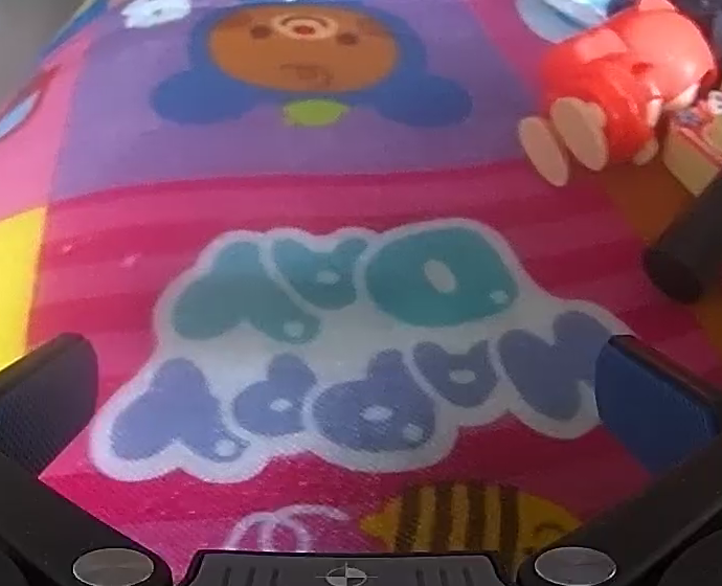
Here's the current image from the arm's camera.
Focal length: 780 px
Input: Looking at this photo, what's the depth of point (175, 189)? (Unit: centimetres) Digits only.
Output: 25.9
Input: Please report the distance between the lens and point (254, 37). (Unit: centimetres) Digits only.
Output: 33.5
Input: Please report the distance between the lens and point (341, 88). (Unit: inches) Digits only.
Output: 12.3
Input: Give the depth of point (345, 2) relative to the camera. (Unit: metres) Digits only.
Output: 0.363
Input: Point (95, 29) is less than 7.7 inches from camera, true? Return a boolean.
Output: false
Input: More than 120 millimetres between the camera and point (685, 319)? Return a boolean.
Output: true
